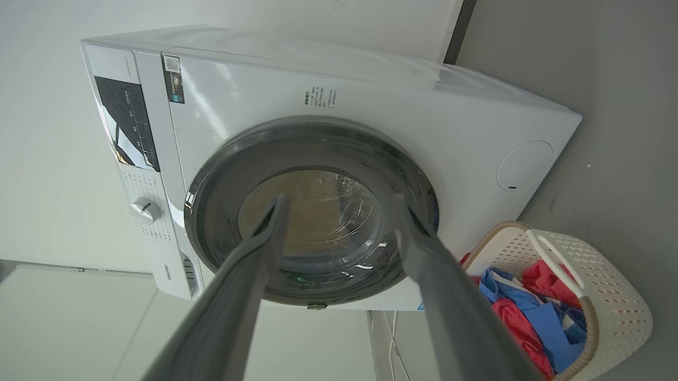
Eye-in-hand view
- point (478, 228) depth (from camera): 0.583 meters
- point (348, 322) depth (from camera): 1.430 meters
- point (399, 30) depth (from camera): 0.882 meters
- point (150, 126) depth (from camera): 0.422 meters
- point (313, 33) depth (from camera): 0.872 meters
